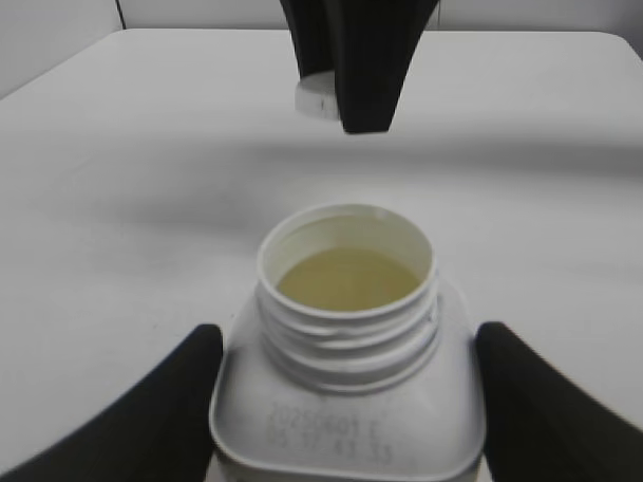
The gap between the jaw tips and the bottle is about 0.029 metres.
